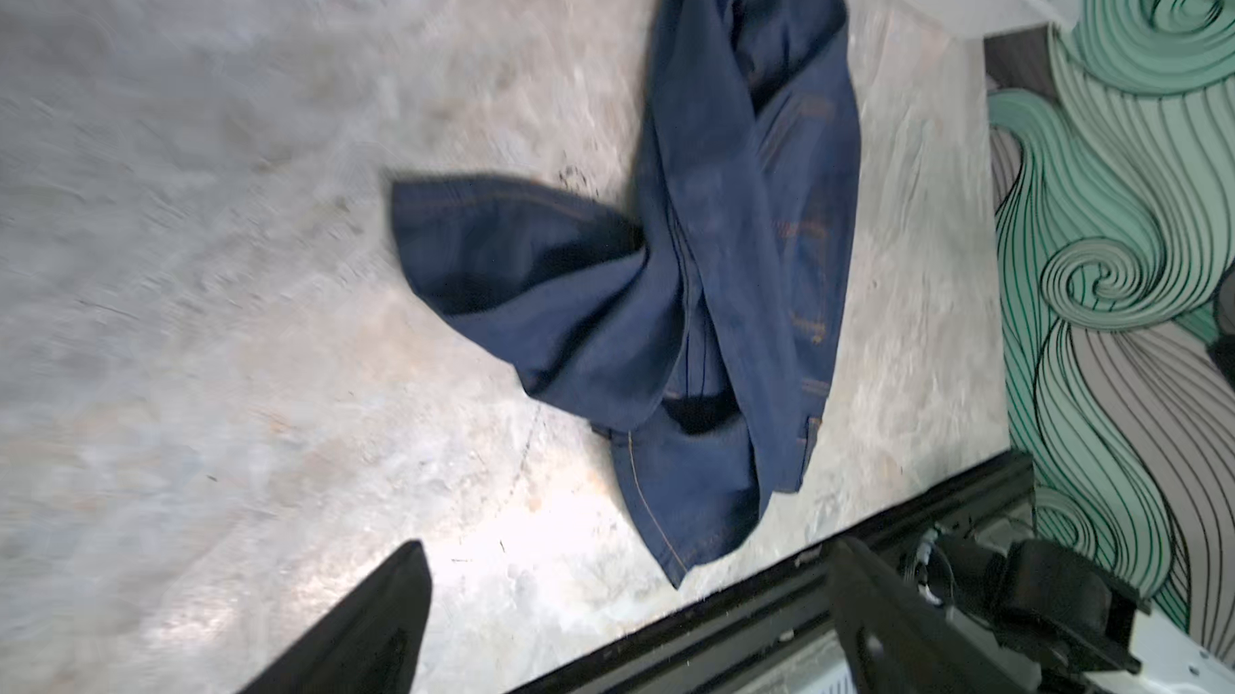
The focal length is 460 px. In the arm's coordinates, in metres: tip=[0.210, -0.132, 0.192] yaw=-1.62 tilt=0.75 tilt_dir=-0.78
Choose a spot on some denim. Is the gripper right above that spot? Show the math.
Denim: pixel (663, 325)
Where the gripper would land: (453, 414)
Error right in the picture ≈ 0.118 m
Error up in the picture ≈ 0.045 m
Picture right, in the arm's axes = (cos(yaw), sin(yaw)) = (cos(-1.62), sin(-1.62)) = (-0.049, -0.999)
Picture up, in the arm's axes = (-sin(yaw), cos(yaw)) = (0.999, -0.049)
Move = error right * picture right + error up * picture up = 0.118 * (-0.049, -0.999) + 0.045 * (0.999, -0.049) = (0.039, -0.120) m
Target = tip + move = (0.210, -0.132) + (0.039, -0.120) = (0.249, -0.252) m
Length of the move = sqrt(0.039^2 + (-0.120)^2) = 0.126 m
Lined up (within 0.02 m)? 0.126 >= 0.02, so no
